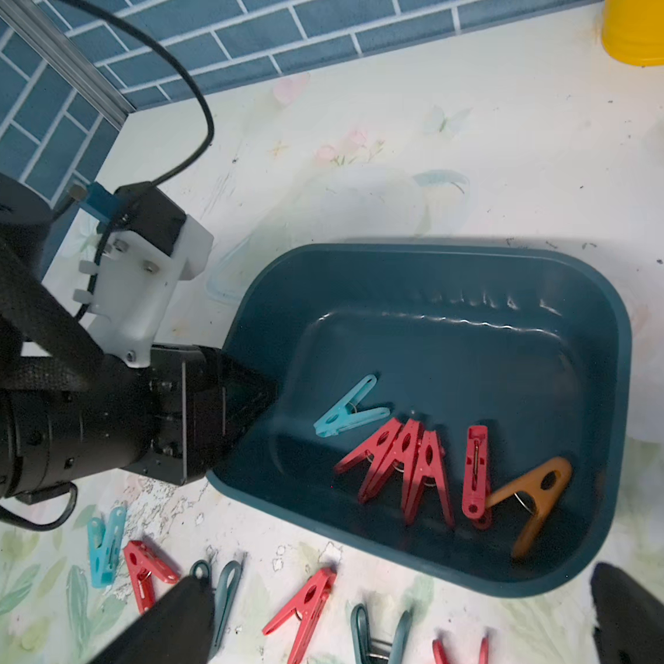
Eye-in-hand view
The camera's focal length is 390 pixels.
Q: lateral offset of the box seen at <462, 363> from the end effector's fingertips. Use m. Tell me briefly.

From here, 0.050 meters to the right.

Would the box seen at <462, 363> remain out ahead of the end effector after it moves 0.32 meters forward?

no

